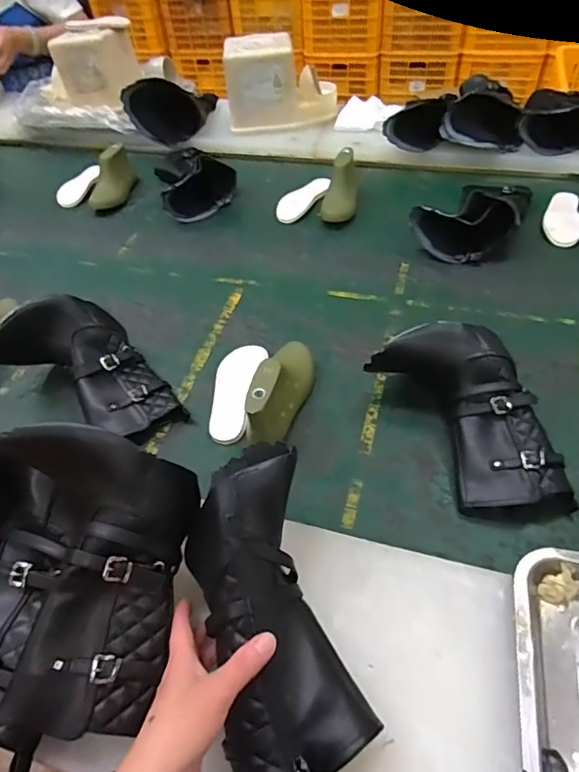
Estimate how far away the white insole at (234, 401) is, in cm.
69.4
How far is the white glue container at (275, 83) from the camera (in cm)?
112.7
